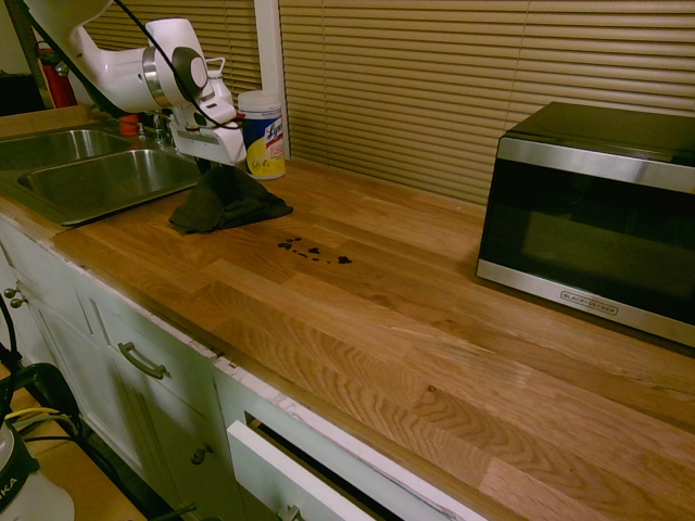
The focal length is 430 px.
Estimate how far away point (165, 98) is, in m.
0.691
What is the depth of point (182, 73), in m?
0.674
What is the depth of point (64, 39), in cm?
56.1
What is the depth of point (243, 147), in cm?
82.0
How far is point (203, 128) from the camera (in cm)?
79.5
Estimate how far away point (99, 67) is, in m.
0.651
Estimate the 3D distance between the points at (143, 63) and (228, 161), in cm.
21.1
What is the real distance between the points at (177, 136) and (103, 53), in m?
0.234
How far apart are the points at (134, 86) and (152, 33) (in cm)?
10.6
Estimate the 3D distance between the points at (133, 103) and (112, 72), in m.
0.051
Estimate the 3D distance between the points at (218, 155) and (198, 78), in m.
0.156
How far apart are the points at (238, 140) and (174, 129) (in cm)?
17.8
